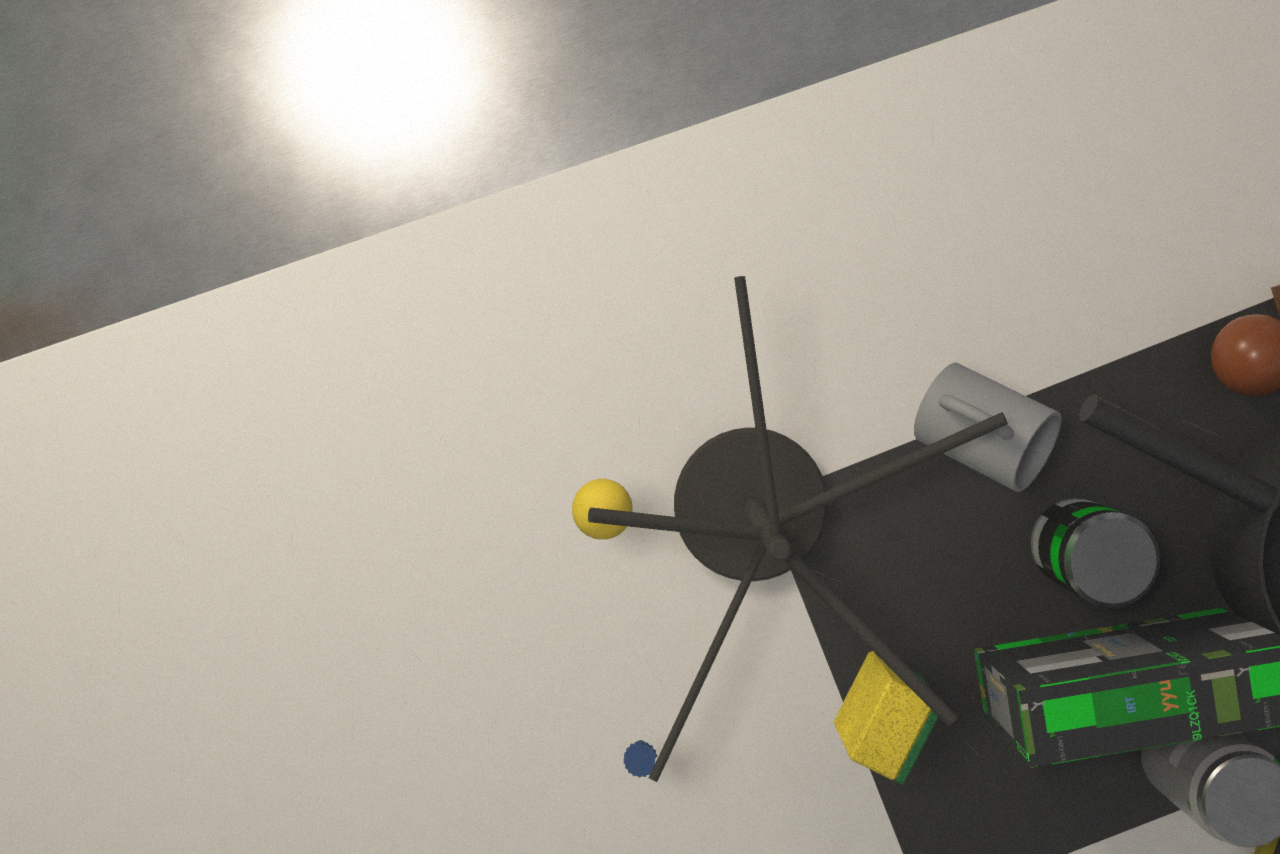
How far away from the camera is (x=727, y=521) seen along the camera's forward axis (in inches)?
50.12

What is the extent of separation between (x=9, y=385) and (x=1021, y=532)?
85.7cm

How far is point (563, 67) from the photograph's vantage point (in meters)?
2.167

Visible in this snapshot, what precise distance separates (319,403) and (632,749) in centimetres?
41.3

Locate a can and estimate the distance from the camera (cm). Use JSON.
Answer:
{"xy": [1095, 552], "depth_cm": 117.8}

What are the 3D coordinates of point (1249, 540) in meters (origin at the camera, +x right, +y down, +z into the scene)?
(0.475, 0.088, 1.194)

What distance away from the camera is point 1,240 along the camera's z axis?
7.160ft

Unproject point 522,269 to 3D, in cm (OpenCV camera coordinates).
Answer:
(-9.8, -13.1, 127.5)

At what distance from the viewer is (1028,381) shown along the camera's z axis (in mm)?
1280

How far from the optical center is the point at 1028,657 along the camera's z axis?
1.233 m

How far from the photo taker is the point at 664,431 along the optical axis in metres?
1.283

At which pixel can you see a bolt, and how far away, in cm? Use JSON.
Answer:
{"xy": [640, 758], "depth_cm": 108.0}

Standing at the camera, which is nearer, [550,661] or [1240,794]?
[1240,794]

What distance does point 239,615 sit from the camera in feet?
4.241

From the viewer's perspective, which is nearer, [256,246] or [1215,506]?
[1215,506]

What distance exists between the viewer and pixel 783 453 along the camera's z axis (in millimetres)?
1270

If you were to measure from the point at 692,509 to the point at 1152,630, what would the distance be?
0.388m

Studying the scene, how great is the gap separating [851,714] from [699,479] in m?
0.267
